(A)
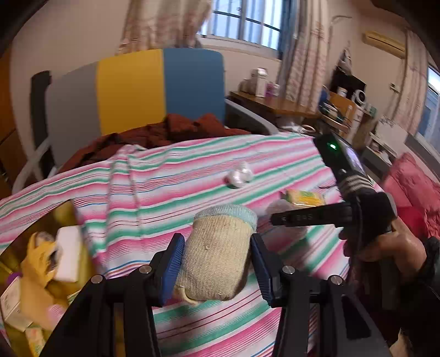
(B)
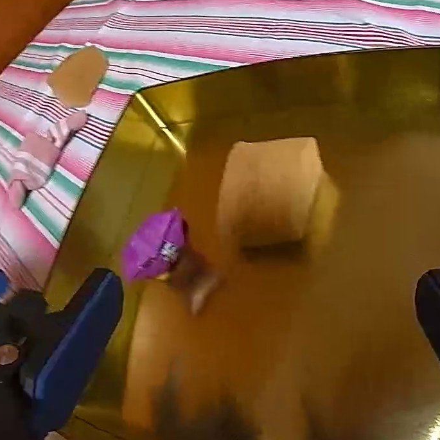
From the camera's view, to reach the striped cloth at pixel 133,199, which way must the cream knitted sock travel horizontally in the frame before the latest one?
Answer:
Left
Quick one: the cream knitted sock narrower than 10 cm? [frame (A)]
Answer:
Yes
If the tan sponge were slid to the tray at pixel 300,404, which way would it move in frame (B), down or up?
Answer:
Down
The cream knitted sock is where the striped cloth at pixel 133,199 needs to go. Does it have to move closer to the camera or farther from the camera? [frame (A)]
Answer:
Closer
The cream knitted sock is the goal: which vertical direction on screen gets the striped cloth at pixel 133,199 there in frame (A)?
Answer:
Down
